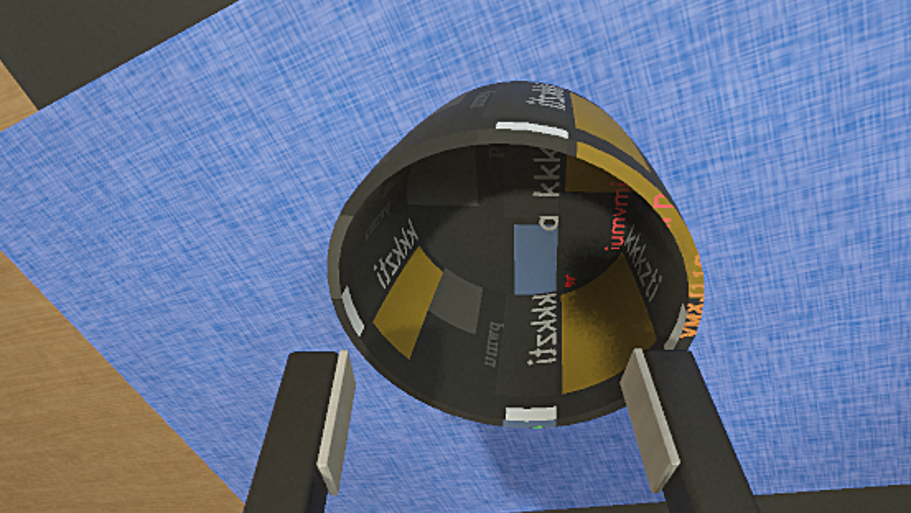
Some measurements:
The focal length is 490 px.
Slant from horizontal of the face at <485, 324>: 84°
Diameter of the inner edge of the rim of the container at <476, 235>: 11 centimeters
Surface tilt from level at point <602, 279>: 81°
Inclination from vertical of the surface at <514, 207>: 90°
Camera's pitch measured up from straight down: 36°
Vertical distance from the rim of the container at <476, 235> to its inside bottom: 7 centimeters
